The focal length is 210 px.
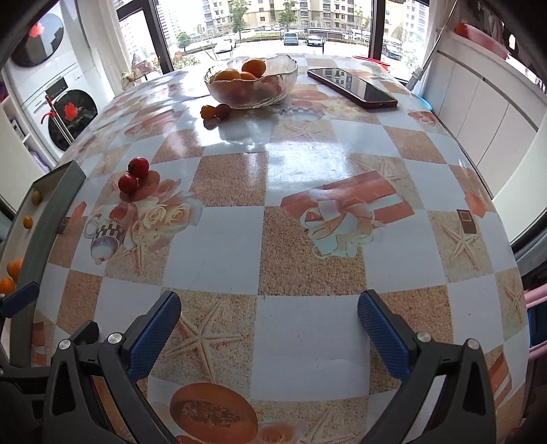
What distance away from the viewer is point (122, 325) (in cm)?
11.3

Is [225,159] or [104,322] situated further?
[225,159]

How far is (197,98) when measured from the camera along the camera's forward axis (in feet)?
0.910

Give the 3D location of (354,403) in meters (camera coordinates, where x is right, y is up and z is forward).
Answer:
(0.048, -0.094, 0.081)

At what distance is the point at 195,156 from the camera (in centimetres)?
19.1

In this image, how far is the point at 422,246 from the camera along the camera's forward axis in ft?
0.405

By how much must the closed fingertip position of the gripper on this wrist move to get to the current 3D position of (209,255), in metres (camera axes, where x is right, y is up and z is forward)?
(-0.040, 0.022, 0.006)

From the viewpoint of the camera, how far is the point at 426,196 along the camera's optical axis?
144 millimetres

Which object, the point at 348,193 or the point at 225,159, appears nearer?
the point at 348,193

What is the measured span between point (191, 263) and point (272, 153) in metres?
0.118

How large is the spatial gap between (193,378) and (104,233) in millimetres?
154

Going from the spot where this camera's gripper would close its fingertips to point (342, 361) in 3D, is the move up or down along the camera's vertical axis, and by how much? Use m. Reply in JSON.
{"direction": "down", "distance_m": 0.034}

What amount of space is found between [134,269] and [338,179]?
0.573ft

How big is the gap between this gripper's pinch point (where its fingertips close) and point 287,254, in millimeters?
26

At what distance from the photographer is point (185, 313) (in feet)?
0.383

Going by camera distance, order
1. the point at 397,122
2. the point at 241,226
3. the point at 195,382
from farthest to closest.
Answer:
1. the point at 397,122
2. the point at 241,226
3. the point at 195,382

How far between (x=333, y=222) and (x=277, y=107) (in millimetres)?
179

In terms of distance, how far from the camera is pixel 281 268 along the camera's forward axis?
127mm

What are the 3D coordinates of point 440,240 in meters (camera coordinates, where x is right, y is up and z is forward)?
(0.134, -0.005, 0.123)

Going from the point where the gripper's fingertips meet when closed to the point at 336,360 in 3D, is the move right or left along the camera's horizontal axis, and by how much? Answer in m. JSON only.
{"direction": "right", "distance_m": 0.036}

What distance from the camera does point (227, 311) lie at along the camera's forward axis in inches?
4.57

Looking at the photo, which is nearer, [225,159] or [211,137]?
[225,159]

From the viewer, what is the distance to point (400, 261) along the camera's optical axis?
0.121 m

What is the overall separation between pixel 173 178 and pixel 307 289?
0.152 metres

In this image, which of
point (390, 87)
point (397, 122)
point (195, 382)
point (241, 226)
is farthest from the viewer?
point (390, 87)

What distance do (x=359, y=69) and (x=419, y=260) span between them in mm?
430

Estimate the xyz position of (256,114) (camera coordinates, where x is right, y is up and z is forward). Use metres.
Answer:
(-0.014, 0.142, 0.223)
